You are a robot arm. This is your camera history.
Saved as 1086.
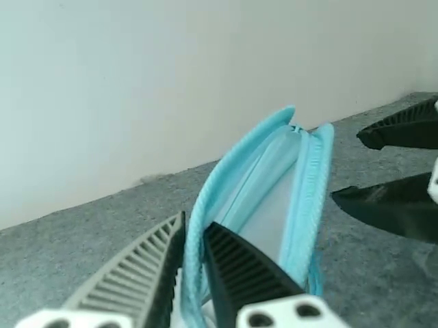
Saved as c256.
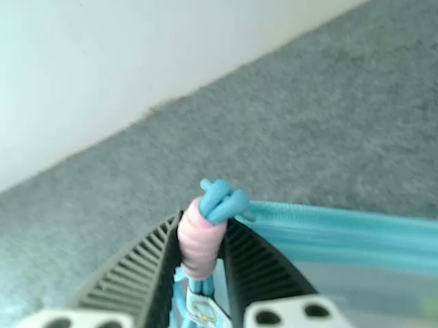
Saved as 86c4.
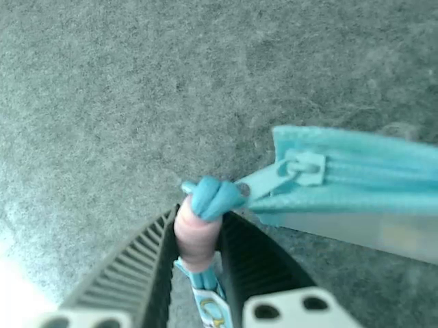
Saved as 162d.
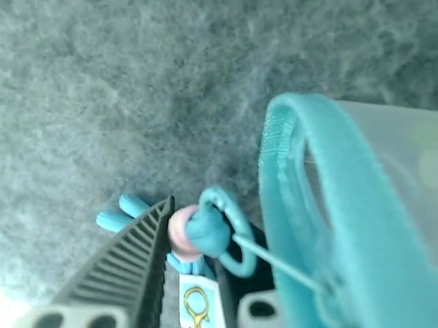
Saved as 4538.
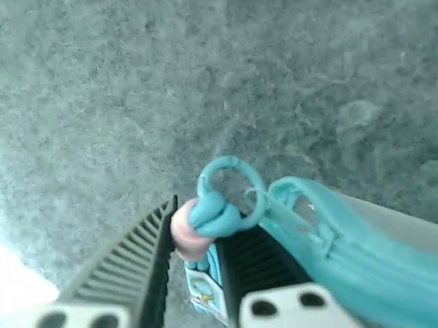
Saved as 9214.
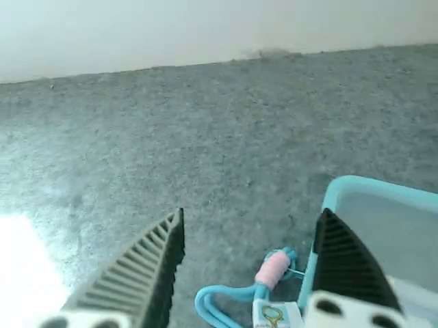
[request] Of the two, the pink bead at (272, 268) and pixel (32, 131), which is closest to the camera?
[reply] The pink bead at (272, 268)
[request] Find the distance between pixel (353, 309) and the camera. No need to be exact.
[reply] 7 centimetres
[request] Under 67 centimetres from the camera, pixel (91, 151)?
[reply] Yes
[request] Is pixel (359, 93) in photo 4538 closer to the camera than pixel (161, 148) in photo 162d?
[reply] No
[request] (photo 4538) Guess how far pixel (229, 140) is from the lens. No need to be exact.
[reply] 19 centimetres
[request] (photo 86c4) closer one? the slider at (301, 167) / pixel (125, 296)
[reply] Pixel (125, 296)
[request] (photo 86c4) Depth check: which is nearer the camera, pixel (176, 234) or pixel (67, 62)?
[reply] Pixel (176, 234)
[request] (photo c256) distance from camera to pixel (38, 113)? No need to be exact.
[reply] 42 centimetres
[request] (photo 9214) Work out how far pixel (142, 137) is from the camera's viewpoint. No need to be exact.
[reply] 33 centimetres
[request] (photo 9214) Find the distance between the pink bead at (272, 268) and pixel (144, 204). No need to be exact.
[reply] 13 centimetres
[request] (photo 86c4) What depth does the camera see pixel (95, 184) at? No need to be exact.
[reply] 21 centimetres
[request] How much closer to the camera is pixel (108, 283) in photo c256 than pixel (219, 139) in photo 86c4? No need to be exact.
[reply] 12 centimetres
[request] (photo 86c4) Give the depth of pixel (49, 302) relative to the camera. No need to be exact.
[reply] 20 centimetres
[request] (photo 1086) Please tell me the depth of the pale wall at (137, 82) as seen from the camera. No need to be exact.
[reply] 46 centimetres
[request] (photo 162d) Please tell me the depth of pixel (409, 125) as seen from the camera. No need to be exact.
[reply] 13 centimetres
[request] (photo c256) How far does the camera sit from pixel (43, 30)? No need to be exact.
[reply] 36 centimetres
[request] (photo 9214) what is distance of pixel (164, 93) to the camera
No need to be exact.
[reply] 38 centimetres
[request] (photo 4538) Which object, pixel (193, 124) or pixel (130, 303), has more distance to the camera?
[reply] Pixel (193, 124)
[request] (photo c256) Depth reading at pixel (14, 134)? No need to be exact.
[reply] 42 centimetres
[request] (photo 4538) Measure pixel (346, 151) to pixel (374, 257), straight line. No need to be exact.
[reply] 10 centimetres
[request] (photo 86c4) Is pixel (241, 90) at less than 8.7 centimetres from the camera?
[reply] No
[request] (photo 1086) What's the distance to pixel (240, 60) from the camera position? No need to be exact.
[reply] 51 centimetres
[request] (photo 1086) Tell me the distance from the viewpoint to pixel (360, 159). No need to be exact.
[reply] 51 centimetres
